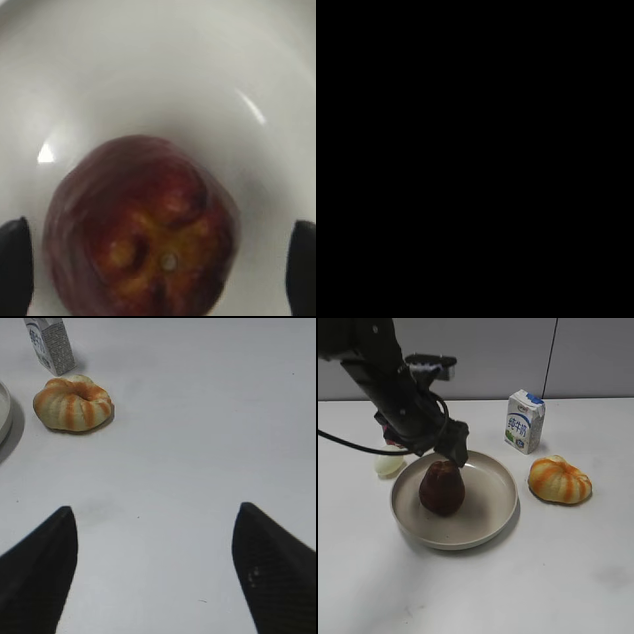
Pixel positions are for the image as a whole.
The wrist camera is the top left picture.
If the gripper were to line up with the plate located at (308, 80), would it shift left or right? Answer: right
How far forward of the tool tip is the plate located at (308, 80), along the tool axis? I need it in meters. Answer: ~0.112 m
